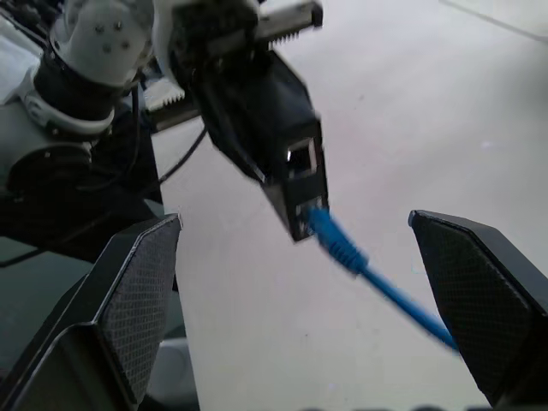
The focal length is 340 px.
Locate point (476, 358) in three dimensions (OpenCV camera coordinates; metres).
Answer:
(0.045, 0.033, 0.073)

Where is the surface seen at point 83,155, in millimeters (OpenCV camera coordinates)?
(-144, -38, 259)

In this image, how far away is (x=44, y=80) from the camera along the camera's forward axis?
0.22 m

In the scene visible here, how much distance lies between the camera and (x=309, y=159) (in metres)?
0.12

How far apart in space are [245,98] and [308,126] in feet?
0.10

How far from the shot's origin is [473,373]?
0.07m

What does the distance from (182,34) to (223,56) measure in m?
0.02

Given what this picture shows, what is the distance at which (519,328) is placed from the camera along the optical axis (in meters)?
0.06

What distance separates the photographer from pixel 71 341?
56 millimetres

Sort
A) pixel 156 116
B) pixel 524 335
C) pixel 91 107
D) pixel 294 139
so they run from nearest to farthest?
pixel 524 335
pixel 294 139
pixel 156 116
pixel 91 107

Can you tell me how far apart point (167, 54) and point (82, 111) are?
0.389 ft

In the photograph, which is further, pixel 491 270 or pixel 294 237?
pixel 294 237

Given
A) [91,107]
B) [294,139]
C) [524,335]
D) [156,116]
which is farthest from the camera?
[91,107]

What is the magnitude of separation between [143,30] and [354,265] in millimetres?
181

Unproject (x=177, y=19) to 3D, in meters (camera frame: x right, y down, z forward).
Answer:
(-0.038, -0.076, 0.137)

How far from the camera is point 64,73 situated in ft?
0.70

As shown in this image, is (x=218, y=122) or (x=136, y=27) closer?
(x=218, y=122)

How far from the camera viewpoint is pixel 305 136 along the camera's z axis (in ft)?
0.38

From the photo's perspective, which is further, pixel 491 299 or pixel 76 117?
pixel 76 117

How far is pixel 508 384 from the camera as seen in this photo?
6.4 cm

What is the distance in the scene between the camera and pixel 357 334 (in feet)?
0.66

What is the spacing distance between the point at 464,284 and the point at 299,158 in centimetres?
6.5
